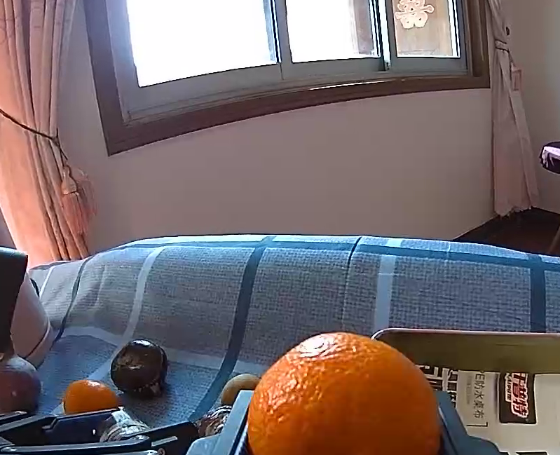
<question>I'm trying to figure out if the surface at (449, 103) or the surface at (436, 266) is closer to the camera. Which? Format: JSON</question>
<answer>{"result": "surface at (436, 266)"}</answer>
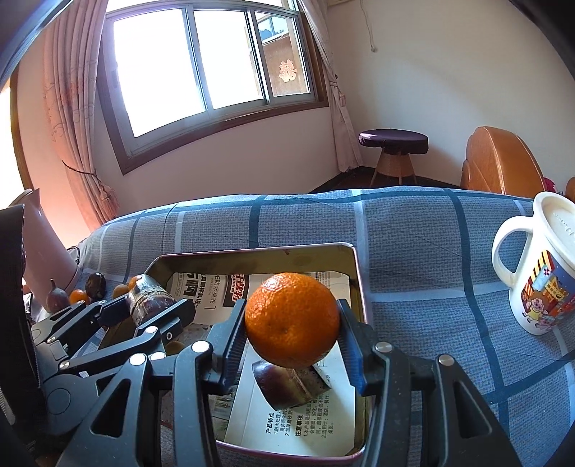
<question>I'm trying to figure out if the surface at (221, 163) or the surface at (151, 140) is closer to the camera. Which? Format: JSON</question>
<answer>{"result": "surface at (151, 140)"}</answer>
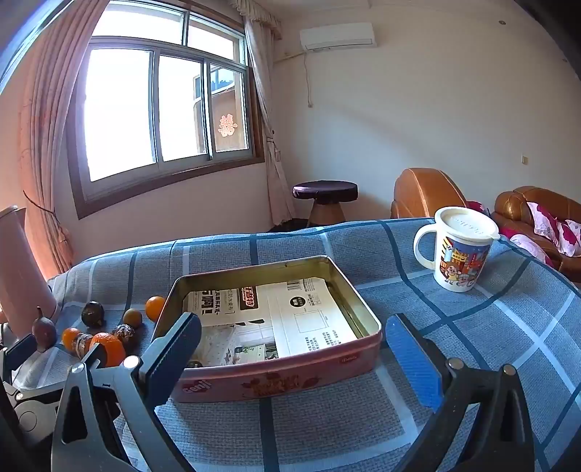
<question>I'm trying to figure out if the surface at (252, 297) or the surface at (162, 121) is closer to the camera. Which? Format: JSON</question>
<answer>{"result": "surface at (252, 297)"}</answer>
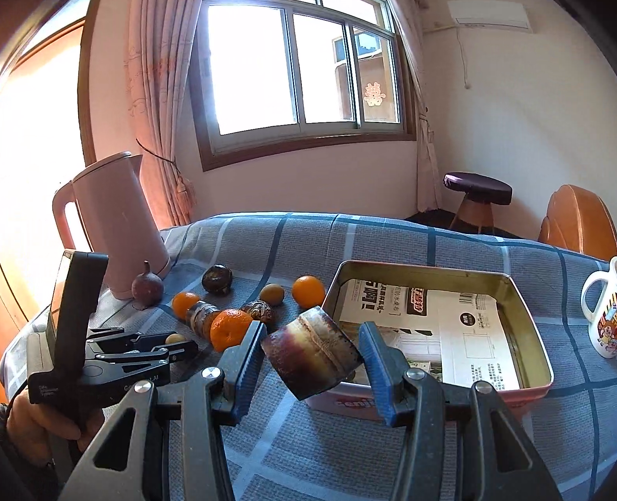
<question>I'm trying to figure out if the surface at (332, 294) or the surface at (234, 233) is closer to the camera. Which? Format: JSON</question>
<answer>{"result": "surface at (332, 294)"}</answer>
